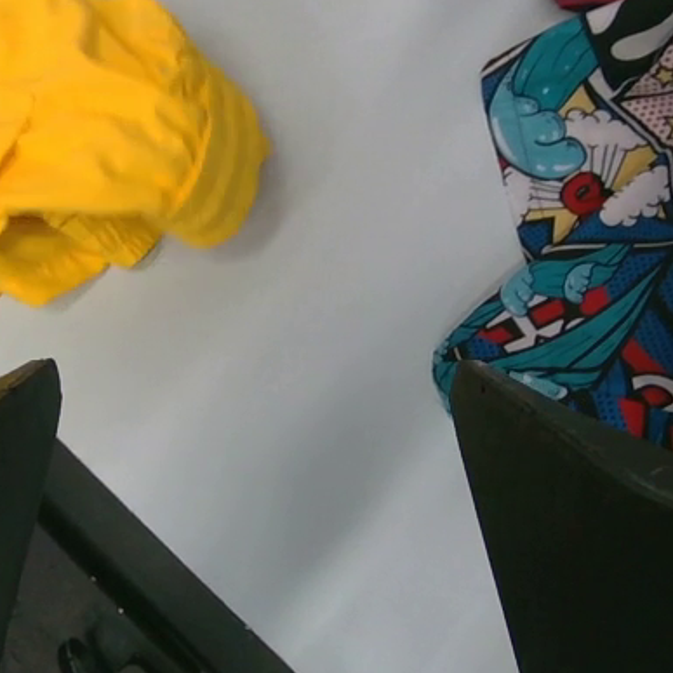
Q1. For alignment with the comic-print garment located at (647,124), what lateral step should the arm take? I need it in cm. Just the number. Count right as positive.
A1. +23

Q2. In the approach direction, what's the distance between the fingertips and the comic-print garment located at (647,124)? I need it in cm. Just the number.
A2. 25

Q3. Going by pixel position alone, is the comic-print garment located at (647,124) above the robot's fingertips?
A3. yes

